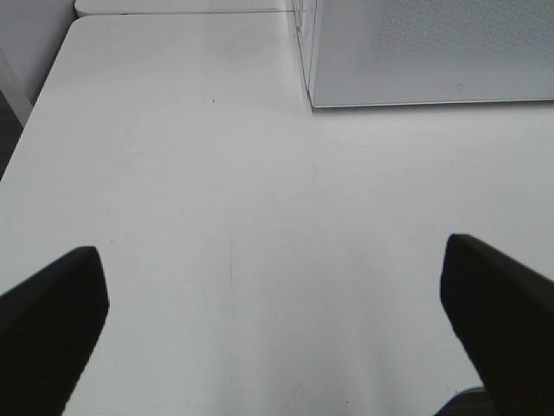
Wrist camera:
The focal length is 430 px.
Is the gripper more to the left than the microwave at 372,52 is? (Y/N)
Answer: Y.
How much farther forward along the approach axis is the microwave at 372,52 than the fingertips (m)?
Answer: 0.390 m.
